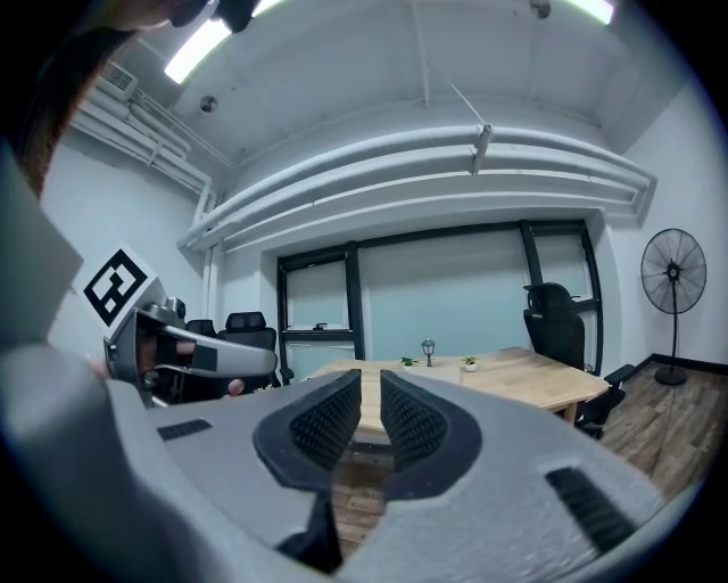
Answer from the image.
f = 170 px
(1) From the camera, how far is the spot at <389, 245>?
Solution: about 1.61 m
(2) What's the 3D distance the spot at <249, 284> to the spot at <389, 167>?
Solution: about 1.70 m
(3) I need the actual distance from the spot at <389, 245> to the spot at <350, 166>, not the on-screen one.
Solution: about 0.79 m
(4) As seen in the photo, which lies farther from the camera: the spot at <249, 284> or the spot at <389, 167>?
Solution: the spot at <249, 284>
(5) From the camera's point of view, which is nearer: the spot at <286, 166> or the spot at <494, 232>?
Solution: the spot at <494, 232>
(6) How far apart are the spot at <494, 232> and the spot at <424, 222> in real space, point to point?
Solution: about 0.71 m
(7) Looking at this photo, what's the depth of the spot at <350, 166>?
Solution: about 1.03 m
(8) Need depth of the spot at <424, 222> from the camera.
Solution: about 1.32 m
